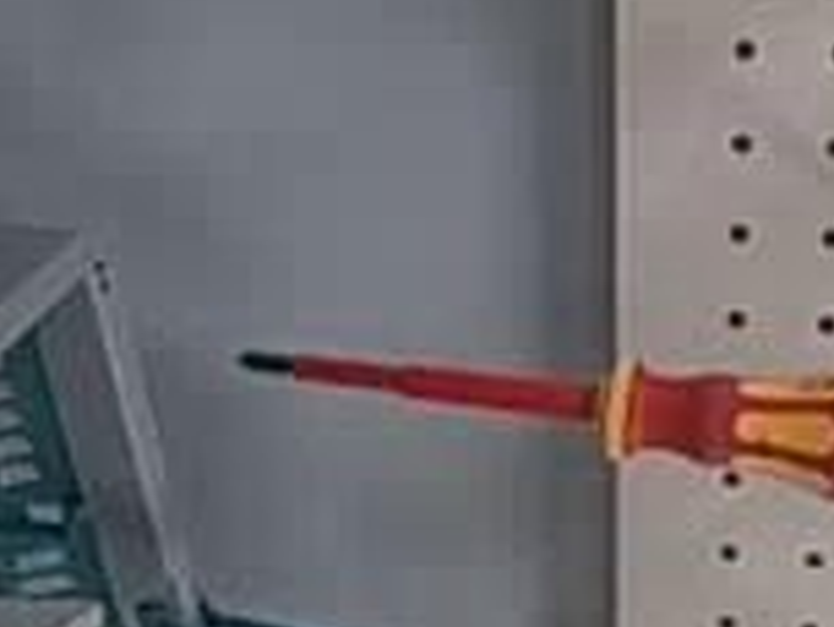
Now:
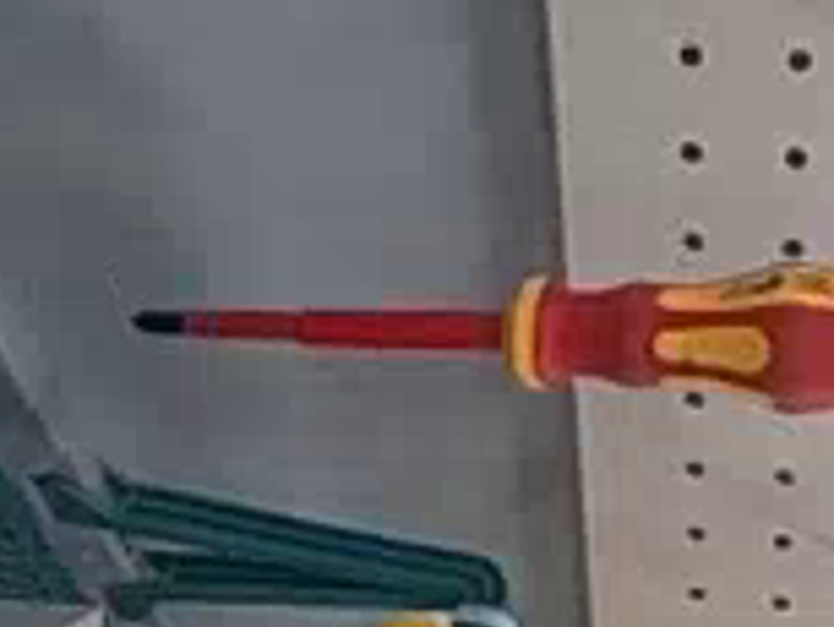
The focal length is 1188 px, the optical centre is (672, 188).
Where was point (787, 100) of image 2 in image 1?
[821, 274]
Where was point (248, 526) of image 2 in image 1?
out of view
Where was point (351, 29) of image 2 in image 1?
[429, 213]
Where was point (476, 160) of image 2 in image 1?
[532, 332]
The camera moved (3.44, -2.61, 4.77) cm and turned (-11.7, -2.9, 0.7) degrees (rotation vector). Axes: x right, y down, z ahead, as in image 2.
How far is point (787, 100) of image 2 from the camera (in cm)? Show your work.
In image 1: (821, 274)
Lens distortion: small
With the camera's turn undone = (821, 274) rotated by (11.7, 2.9, -0.7) degrees = (883, 28)
Parallax in x = 883 - 787 = 96 px
Pixels from centre = 883 - 672 = 211 px
Depth = (focal length * move right - pixels from centre * move ahead) / parallax = (1188 * 3.44 - 211 * 4.77) / 96 = (4086.72 - 1006.47) / 96 = 3080.25 / 96 = 32.1 cm
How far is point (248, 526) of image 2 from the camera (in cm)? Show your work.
In image 1: out of view, so can't triangulate
Depth by eye: about 31.6 cm
